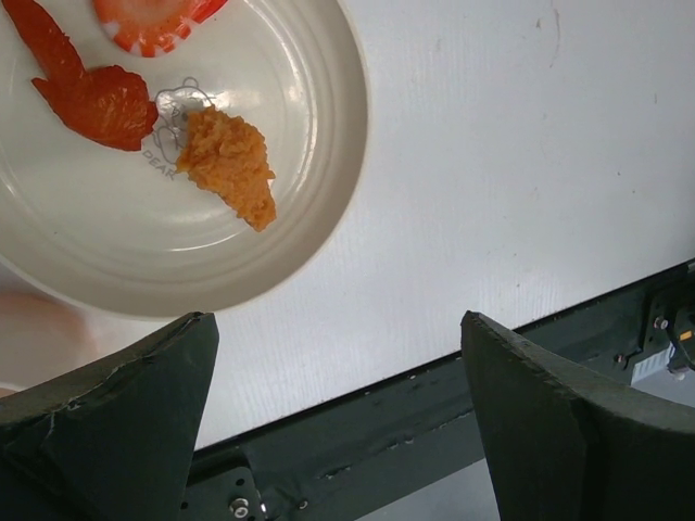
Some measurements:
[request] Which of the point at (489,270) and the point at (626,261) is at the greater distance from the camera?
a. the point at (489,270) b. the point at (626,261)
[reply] b
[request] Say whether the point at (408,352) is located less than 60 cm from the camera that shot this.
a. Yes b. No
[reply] a
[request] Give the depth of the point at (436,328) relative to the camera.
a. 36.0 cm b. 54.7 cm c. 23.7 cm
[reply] a
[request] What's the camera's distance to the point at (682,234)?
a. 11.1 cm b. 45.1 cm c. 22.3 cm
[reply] b
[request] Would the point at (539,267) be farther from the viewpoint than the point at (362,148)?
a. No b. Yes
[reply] b
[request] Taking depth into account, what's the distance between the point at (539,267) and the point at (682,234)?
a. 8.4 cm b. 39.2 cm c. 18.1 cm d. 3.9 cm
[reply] c
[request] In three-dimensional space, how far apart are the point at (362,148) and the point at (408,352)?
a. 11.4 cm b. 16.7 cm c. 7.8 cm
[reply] b
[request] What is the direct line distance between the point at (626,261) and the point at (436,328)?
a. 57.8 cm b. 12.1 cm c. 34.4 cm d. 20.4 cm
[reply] d
